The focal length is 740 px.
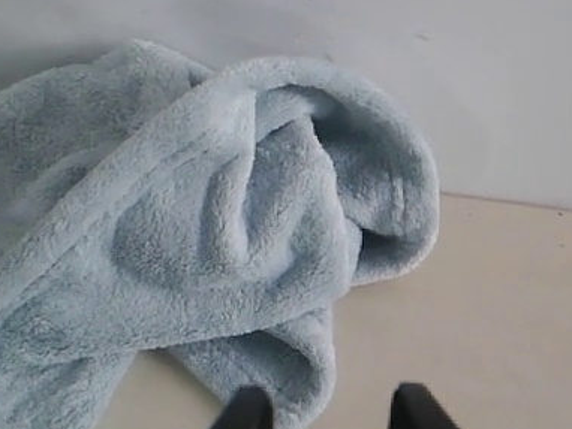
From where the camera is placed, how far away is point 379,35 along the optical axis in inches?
14.10

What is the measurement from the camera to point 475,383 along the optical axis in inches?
13.67

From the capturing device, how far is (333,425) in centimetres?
33.8

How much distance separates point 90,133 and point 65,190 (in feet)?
0.145

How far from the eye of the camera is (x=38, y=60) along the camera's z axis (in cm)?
42.9

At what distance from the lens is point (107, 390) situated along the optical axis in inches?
14.04

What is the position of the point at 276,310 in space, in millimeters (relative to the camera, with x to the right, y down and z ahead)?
(-5, 45, 347)

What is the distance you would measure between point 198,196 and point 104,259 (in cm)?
5.3

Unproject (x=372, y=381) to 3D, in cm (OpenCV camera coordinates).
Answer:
(4.1, 8.1, 35.1)

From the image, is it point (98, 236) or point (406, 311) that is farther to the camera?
point (406, 311)

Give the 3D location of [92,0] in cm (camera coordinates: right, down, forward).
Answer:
(-9.7, -10.7, 38.5)

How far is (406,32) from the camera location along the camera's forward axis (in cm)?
35.3

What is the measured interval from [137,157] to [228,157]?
0.039 m

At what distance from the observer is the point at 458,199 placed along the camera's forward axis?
0.427 meters

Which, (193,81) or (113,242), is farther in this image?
(193,81)

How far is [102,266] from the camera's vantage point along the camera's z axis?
1.116ft

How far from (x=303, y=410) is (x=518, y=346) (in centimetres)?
11.2

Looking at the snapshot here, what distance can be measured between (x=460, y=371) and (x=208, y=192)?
0.149 meters

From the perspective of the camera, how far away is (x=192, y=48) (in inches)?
15.51

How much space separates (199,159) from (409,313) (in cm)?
13.6
